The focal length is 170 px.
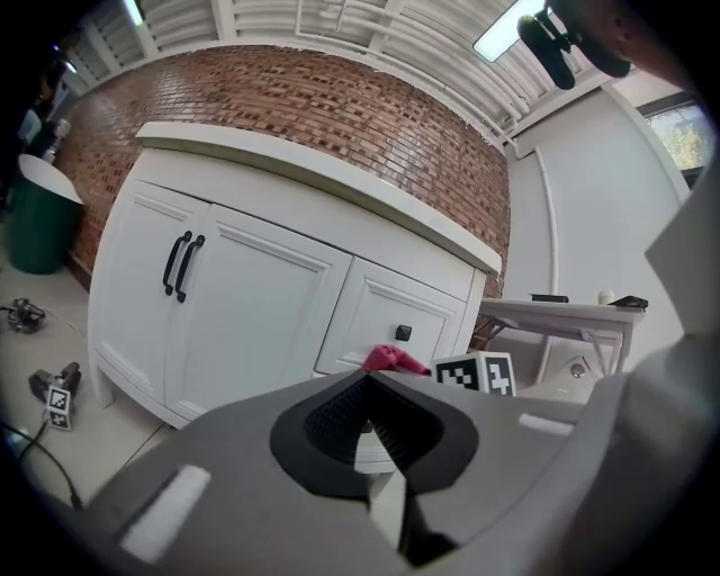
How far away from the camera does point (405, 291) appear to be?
333 mm

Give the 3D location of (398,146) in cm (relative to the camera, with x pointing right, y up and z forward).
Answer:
(22.4, 85.1, 84.2)

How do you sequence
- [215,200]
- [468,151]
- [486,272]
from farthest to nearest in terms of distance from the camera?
[468,151], [486,272], [215,200]

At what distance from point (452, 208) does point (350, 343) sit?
1.050m

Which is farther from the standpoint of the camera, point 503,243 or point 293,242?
point 503,243

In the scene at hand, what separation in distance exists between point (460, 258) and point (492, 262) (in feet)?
0.288

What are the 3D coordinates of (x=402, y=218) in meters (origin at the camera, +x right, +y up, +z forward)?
(0.078, 0.132, 0.308)

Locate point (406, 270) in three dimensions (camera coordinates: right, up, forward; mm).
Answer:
(90, 34, 334)

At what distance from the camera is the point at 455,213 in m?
0.939

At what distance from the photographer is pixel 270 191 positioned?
26.8cm

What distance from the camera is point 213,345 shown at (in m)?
0.242

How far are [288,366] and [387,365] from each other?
179 millimetres

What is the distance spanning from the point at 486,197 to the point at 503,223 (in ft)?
0.843

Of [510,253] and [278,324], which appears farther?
[510,253]

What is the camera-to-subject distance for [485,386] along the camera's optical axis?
0.154m

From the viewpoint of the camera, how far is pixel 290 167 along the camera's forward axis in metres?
0.246

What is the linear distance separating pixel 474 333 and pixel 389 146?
117.7cm

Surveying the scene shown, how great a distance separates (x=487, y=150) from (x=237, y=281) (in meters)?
2.045

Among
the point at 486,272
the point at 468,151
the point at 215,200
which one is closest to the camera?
the point at 215,200

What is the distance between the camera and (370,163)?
79.6 centimetres

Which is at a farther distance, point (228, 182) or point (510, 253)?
point (510, 253)

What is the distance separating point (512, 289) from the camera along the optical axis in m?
0.986

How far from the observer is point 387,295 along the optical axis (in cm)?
32.4
